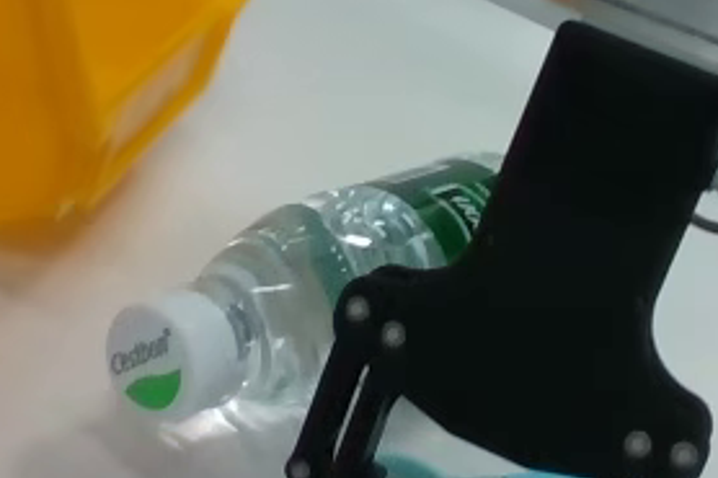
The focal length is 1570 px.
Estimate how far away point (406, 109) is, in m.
0.673
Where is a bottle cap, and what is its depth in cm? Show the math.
Location: (174, 350)
Opposite edges: (112, 377), (235, 336)
Apparent size = √((235 - 112)² + (377 - 336)²) = 130 px
Real size ≈ 3.2 cm
Distance from the camera = focal length × real size / apparent size = 1570 × 3.2 / 130 = 38.6 cm
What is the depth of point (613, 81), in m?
0.309
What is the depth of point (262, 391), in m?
0.416
